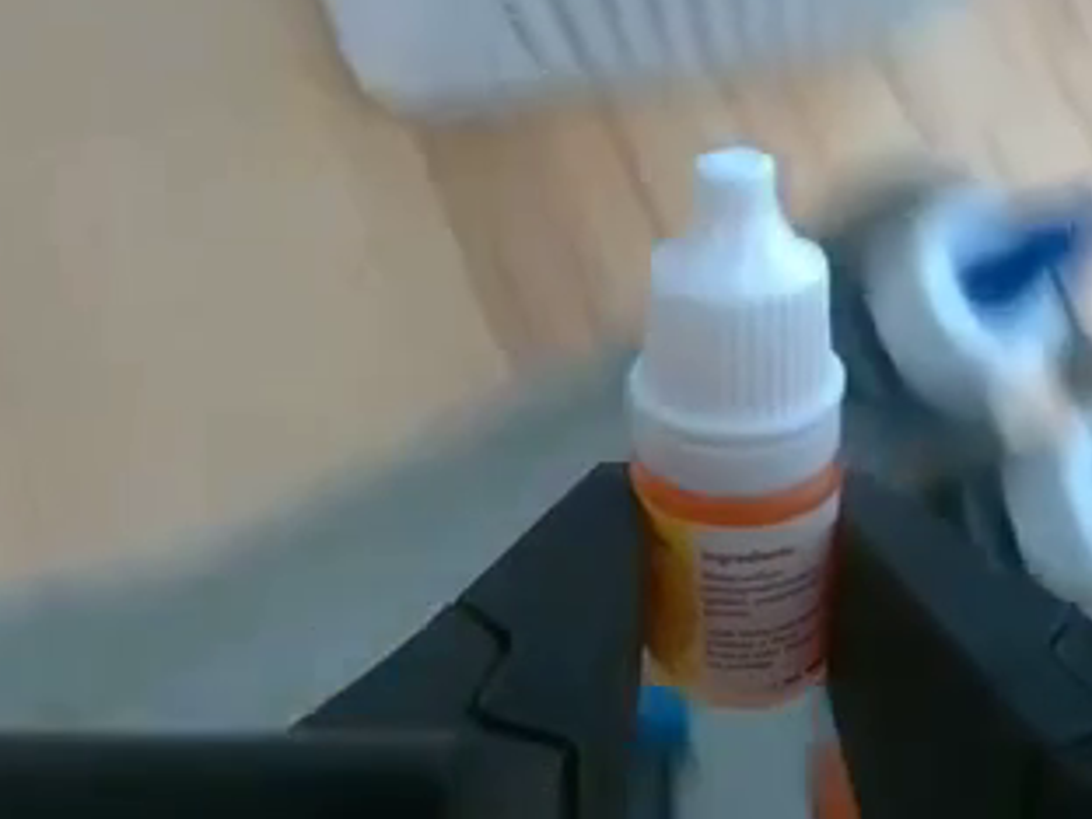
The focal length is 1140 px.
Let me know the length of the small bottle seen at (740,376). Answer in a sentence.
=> The longest side of the small bottle seen at (740,376) is approximately 1.9 in.
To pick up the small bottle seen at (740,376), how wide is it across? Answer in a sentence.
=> The real-world width of the small bottle seen at (740,376) is close to 0.7 in.
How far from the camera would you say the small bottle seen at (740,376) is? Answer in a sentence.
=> The z-distance from the camera to the small bottle seen at (740,376) is 3.4 in.
